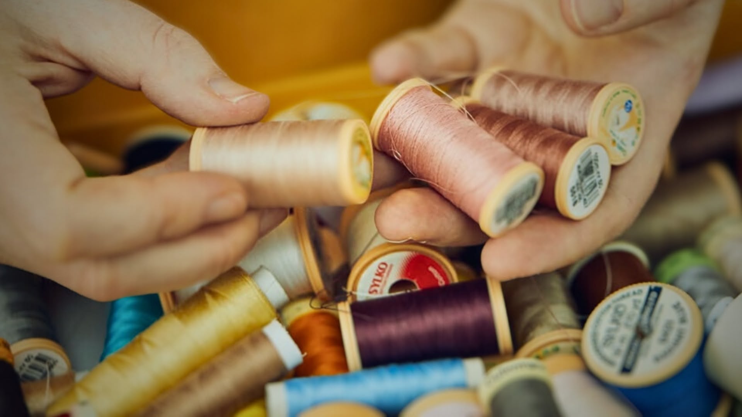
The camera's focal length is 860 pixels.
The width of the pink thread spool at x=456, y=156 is 21 millimeters.
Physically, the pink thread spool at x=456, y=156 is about 50 millimeters in length.
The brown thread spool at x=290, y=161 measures 22 millimeters across.
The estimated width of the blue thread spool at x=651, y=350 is 30 millimeters.
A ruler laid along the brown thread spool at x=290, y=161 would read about 48 millimeters.
